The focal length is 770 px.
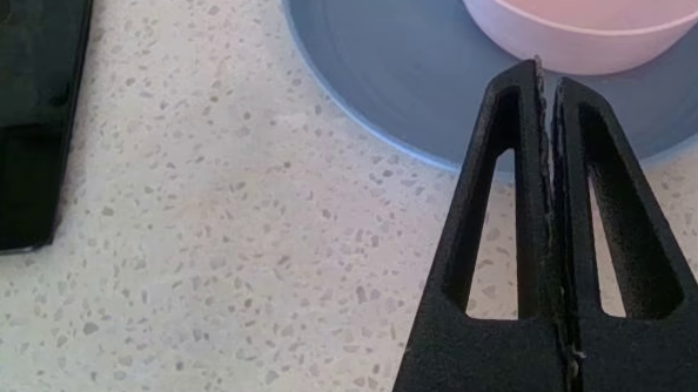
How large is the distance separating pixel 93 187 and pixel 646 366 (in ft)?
0.854

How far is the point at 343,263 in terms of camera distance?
281 mm

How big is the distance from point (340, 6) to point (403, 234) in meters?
0.095

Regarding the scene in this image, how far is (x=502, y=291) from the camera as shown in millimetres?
262

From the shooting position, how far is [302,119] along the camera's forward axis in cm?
30.7

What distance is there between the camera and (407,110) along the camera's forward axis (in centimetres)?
28.3

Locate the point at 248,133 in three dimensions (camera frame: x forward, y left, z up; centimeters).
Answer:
(30.6, 3.8, 2.5)

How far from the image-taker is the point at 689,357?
80 millimetres

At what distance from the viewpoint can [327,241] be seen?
28.6 centimetres

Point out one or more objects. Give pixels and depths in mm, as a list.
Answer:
- plate [369, 8]: 307 mm

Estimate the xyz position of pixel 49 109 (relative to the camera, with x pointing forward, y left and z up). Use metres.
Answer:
(0.318, 0.115, 0.035)

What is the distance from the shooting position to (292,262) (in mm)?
284

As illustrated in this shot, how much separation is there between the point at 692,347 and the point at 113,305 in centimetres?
23.8

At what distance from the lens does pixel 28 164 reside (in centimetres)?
30.9

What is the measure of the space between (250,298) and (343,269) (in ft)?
0.110
